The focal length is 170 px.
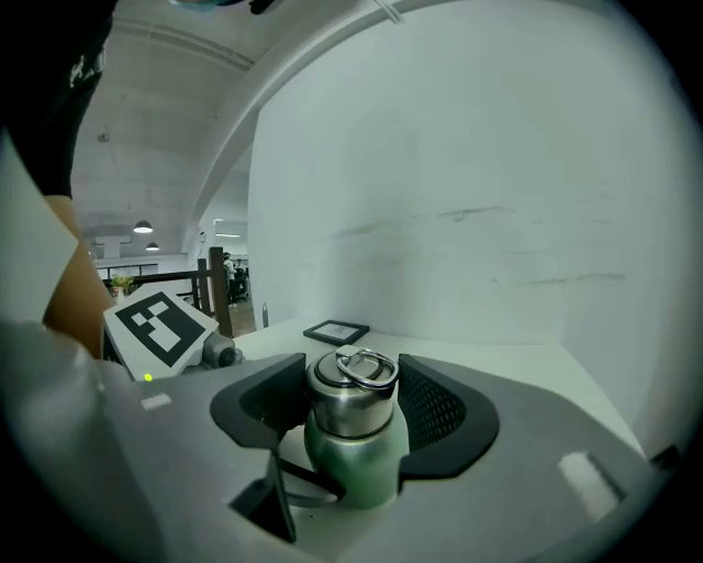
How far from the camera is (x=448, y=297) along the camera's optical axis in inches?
13.15

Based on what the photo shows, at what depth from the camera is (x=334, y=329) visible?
0.46 m

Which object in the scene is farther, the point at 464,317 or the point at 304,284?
the point at 304,284

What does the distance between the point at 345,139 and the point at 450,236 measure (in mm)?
433

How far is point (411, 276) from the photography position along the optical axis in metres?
0.38

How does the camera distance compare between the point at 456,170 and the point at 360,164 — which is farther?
the point at 360,164

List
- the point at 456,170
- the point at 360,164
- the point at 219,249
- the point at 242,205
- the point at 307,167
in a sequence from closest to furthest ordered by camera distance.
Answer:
the point at 456,170, the point at 360,164, the point at 307,167, the point at 219,249, the point at 242,205

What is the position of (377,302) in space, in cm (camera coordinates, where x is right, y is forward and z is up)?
(6.9, 43.5, -7.5)

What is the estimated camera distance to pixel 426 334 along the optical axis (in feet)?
1.21

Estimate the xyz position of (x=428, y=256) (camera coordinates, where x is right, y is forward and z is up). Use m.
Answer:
(0.174, 0.351, 0.041)

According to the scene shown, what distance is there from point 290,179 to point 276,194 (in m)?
0.11

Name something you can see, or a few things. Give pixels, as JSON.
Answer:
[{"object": "small metal ring", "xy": [365, 366]}]

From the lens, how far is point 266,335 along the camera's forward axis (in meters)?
0.45

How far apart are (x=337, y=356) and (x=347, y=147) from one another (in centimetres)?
55.7

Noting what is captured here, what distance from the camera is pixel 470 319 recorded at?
1.015ft

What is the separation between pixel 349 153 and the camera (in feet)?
1.42

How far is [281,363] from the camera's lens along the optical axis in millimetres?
76

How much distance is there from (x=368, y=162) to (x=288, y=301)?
58.4 centimetres
